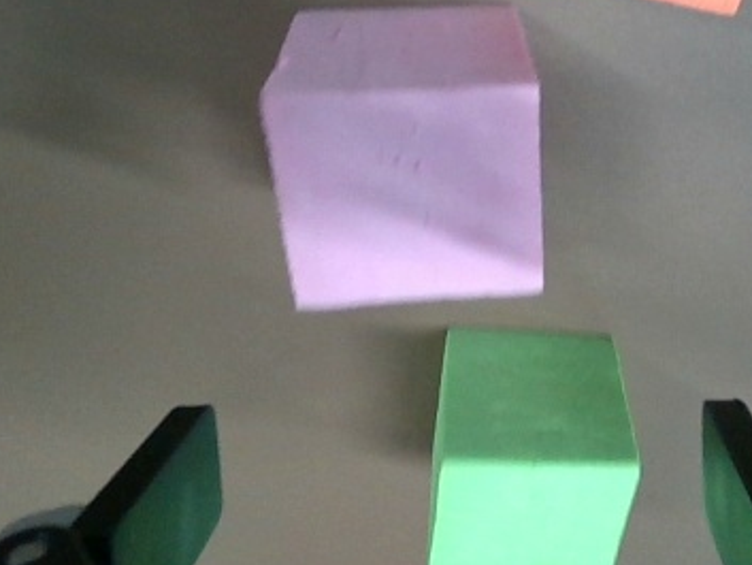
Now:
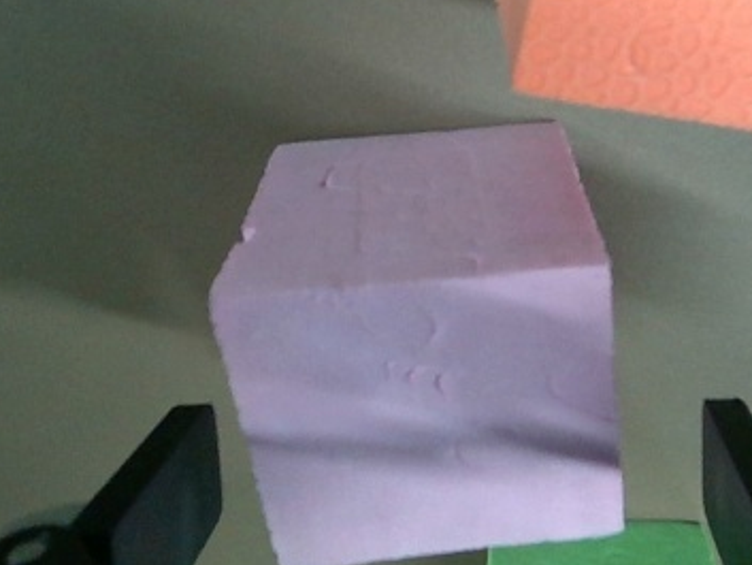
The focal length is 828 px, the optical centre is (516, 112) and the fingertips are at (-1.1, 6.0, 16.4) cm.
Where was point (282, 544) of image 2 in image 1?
[299, 281]
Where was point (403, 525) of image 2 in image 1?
[386, 272]
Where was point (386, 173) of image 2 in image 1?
[381, 31]
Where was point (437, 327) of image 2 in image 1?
[418, 126]
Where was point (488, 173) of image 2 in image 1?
[456, 33]
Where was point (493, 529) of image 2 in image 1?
[450, 278]
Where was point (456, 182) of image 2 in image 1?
[433, 36]
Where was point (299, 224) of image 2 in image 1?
[320, 57]
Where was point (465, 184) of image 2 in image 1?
[439, 38]
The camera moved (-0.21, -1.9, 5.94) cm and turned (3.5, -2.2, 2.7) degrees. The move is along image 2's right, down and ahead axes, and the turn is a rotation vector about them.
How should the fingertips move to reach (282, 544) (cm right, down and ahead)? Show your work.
Same point in image 1: (299, 281)
Lens distortion: small
With the camera's turn undone = (299, 281) rotated by (-3.5, 2.2, -2.7) degrees = (339, 342)
Shift in y = 342 - 544 = -202 px
Pixels from centre = 342 - 112 = 230 px
Depth = (focal length * move down - pixels from centre * move ahead) / shift = (828 * (-1.9) - 230 * 5.94) / (-202) = (-1573.2 - 1366.2) / (-202) = -2939.4 / (-202) = 14.6 cm
Right of the camera = (x - centre x) * depth / focal length = (282 - 516) * 14.6 / 828 = -4.1 cm
Down from the camera = (y - centre y) * depth / focal length = (544 - 112) * 14.6 / 828 = 7.6 cm
Offset = (right, down, depth) - fingertips = (-4.1, 7.6, 14.6) - (-1.1, 6.0, 16.4) = (-3.0, 1.6, -1.8) cm
Is that point where the fingertips would close? maybe
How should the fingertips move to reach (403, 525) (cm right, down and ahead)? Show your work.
Same point in image 1: (386, 272)
Lens distortion: small
With the camera's turn undone = (386, 272) rotated by (-3.5, 2.2, -2.7) degrees = (426, 329)
Shift in y = 329 - 525 = -196 px
Pixels from centre = 329 - 112 = 217 px
Depth = (focal length * move down - pixels from centre * move ahead) / shift = (828 * (-1.9) - 217 * 5.94) / (-196) = (-1573.2 - 1288.98) / (-196) = -2862.18 / (-196) = 14.6 cm
Right of the camera = (x - centre x) * depth / focal length = (403 - 516) * 14.6 / 828 = -2.0 cm
Down from the camera = (y - centre y) * depth / focal length = (525 - 112) * 14.6 / 828 = 7.3 cm
Offset = (right, down, depth) - fingertips = (-2.0, 7.3, 14.6) - (-1.1, 6.0, 16.4) = (-0.9, 1.3, -1.8) cm
Is that point where the fingertips would close? maybe
